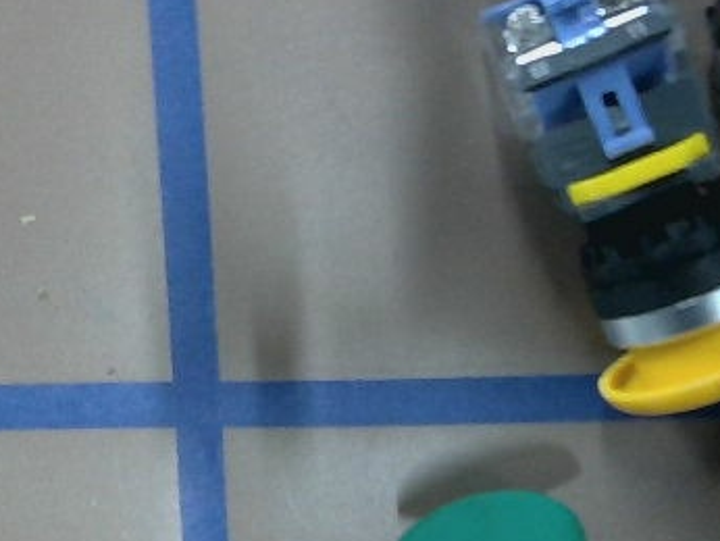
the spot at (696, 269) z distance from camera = 6.3 in.
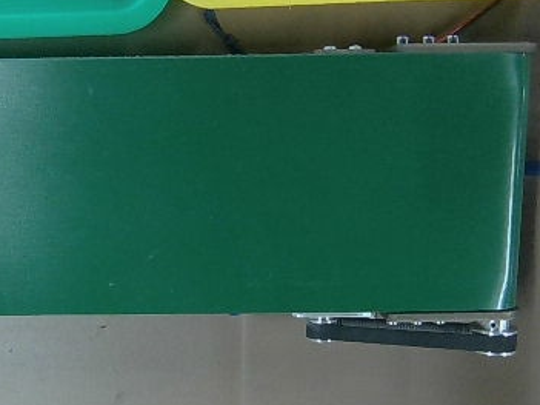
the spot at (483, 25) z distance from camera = 19.2 in.
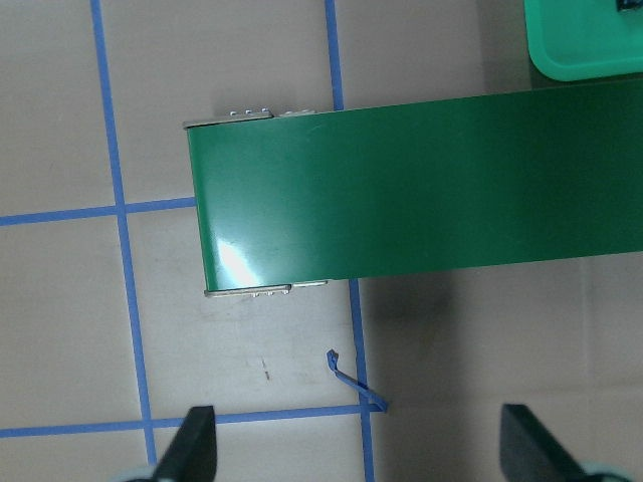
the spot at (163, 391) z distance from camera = 20.1 in.
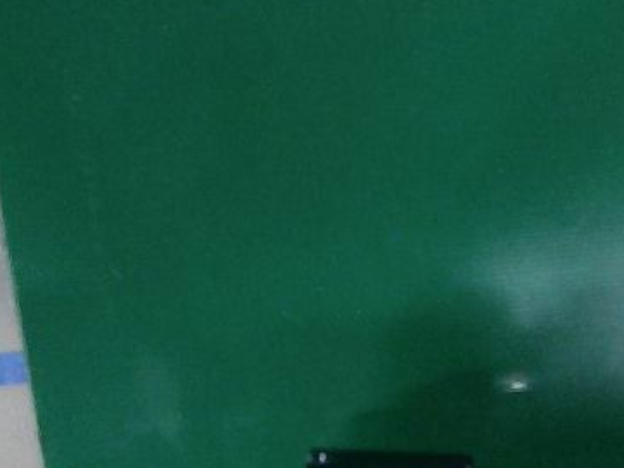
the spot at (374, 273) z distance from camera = 6.3 in.
